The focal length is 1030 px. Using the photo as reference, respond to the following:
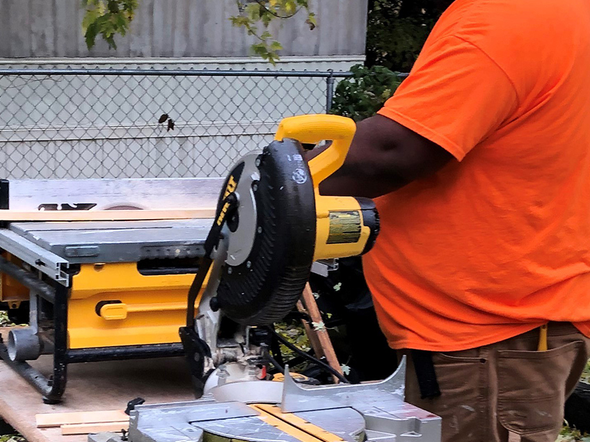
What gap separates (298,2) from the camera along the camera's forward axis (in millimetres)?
7351

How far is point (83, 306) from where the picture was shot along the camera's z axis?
2.18m

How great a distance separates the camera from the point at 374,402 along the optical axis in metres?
1.88

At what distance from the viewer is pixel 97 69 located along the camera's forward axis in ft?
29.8

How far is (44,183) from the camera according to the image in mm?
2672

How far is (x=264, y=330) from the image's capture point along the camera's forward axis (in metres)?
2.08

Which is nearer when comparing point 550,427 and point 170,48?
point 550,427

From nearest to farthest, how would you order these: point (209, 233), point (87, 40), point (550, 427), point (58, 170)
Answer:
1. point (209, 233)
2. point (550, 427)
3. point (87, 40)
4. point (58, 170)

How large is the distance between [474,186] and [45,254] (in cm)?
94

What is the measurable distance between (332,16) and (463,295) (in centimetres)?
884

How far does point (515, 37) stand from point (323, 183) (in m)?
0.51

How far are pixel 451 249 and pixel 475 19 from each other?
19.9 inches

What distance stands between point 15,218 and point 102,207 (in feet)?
0.88

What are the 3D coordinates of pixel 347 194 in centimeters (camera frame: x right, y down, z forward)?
(11, -6, 216)

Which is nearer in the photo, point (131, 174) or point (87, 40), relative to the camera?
point (87, 40)

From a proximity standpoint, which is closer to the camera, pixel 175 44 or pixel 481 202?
pixel 481 202

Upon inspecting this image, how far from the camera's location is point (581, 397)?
5471mm

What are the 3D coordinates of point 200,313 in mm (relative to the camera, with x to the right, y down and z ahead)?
(-195, 190, 2098)

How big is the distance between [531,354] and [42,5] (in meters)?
7.75

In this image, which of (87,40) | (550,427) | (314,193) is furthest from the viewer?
(87,40)

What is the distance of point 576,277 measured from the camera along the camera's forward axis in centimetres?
241

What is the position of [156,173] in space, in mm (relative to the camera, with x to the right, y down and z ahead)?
(-1370, -470, 10056)

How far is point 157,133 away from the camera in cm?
990
